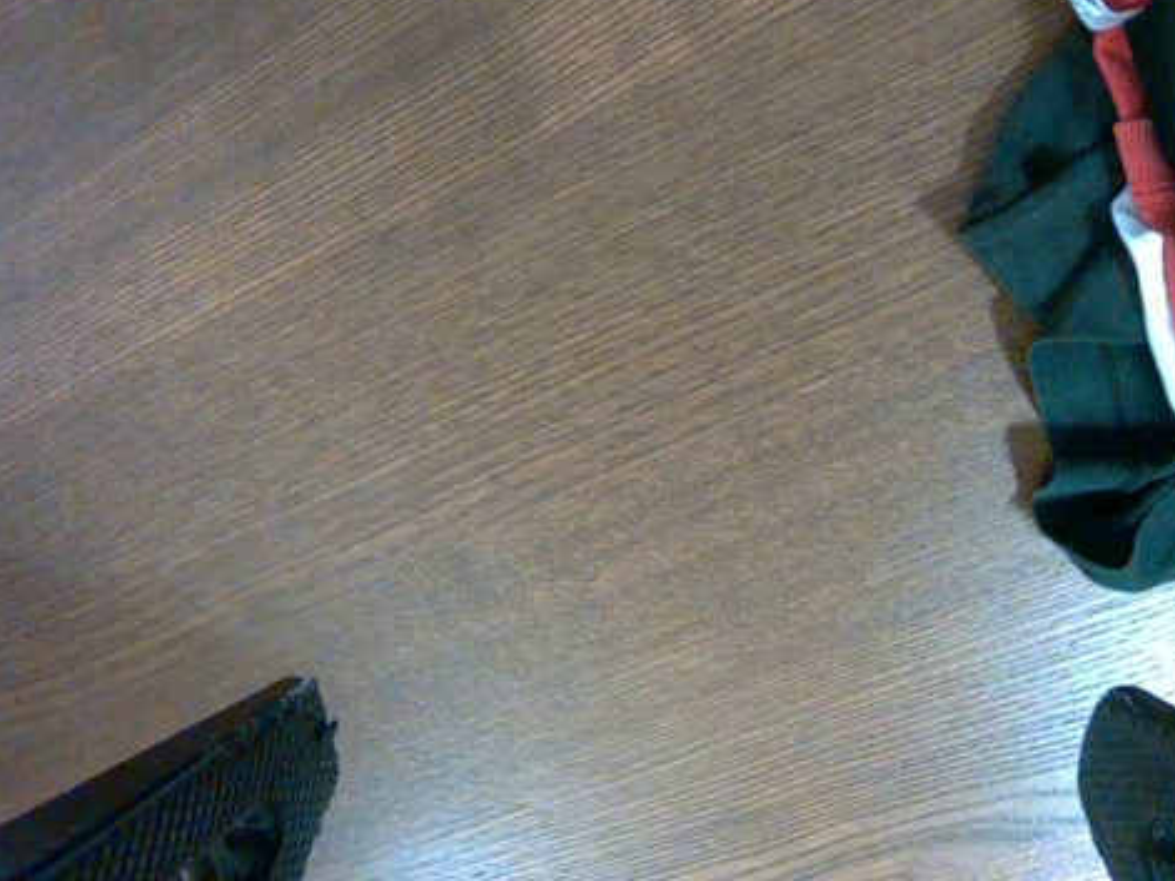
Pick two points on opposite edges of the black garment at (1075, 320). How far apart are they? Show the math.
True size ≈ 14.7 cm
Edge pixels: (1019, 99), (1144, 588)
Size in pixels = √((1144 - 1019)² + (588 - 99)²) = 505 px
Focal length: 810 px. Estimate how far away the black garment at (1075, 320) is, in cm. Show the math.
Depth = focal length · true size / size in pixels = 810 · 14.7 / 505 = 23.6 cm
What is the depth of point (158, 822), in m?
0.066
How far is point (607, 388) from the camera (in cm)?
26.5
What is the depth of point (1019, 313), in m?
0.246
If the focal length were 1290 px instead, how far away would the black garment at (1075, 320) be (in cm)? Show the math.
Depth = focal length · true size / size in pixels = 1290 · 14.7 / 505 = 37.6 cm
